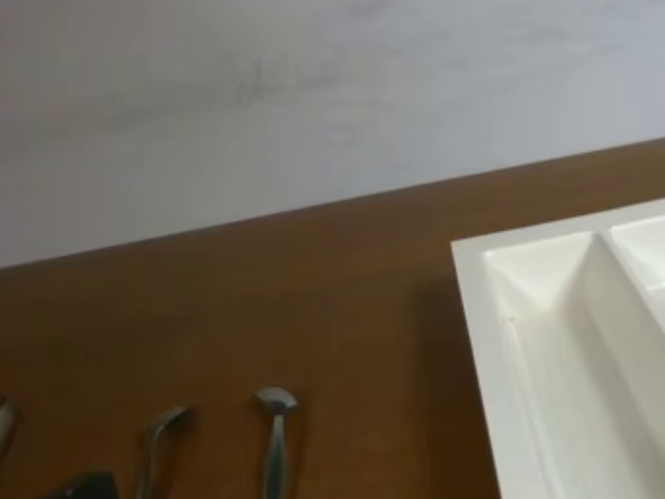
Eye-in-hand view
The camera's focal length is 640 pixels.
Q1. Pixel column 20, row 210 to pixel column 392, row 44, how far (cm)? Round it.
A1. Approximately 40 centimetres.

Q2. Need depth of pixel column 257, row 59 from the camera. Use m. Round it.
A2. Approximately 0.58 metres.

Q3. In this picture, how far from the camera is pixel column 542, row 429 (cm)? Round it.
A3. The camera is 32 centimetres from pixel column 542, row 429.

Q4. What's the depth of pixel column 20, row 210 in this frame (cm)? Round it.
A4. Pixel column 20, row 210 sits about 68 centimetres away.

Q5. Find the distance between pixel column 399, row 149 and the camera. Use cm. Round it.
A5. Somewhere near 61 centimetres.

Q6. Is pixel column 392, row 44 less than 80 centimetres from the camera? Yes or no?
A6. yes

